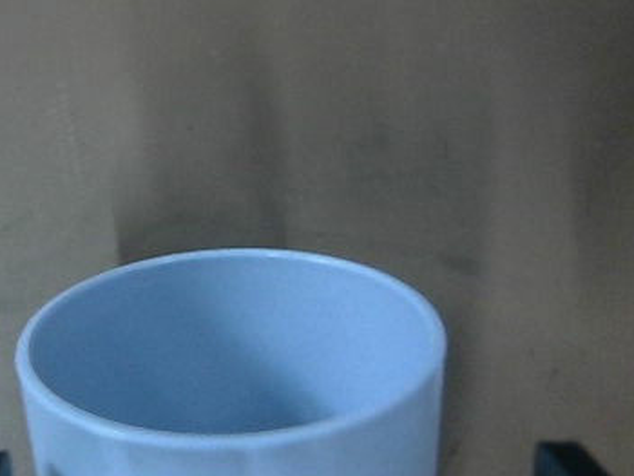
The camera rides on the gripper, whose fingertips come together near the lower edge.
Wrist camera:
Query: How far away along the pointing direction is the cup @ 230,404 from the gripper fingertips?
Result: 3.4 cm
